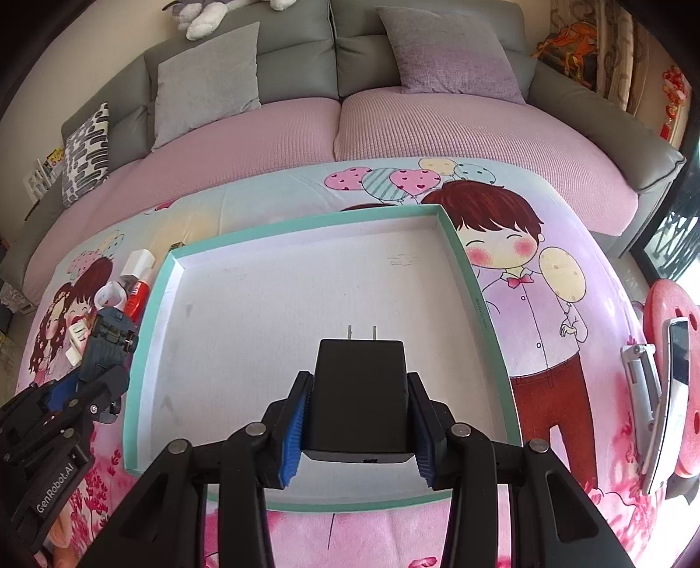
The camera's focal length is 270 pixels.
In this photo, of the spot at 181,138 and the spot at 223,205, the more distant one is the spot at 181,138.
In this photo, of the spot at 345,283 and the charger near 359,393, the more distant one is the spot at 345,283.
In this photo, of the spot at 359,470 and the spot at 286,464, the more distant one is the spot at 359,470.
